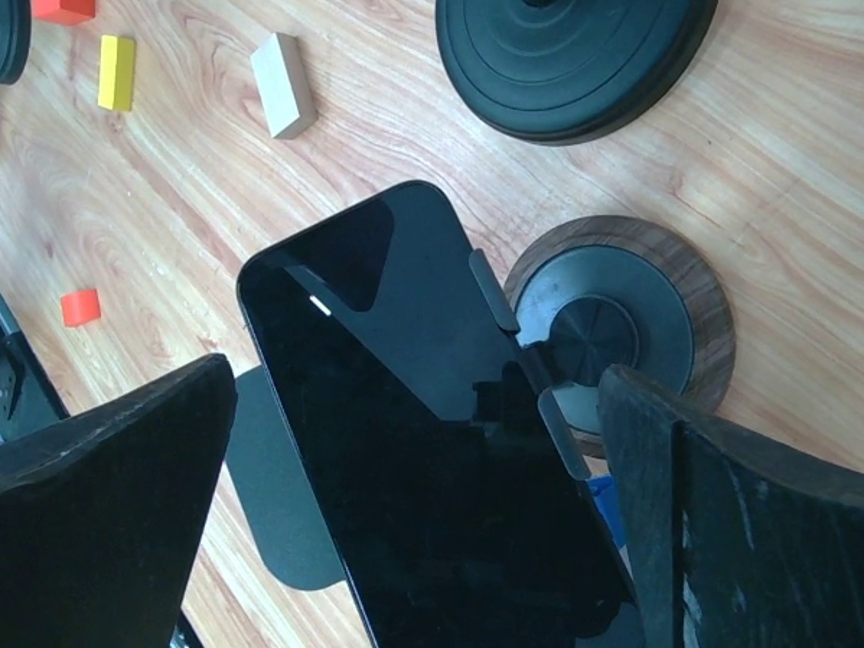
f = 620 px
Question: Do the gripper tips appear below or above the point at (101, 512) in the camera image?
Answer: Above

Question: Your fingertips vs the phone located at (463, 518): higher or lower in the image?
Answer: Higher

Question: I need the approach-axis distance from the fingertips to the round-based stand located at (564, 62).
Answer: 13 centimeters

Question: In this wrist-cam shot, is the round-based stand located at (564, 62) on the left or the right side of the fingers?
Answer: Right

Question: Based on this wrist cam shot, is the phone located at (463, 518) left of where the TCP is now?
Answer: No

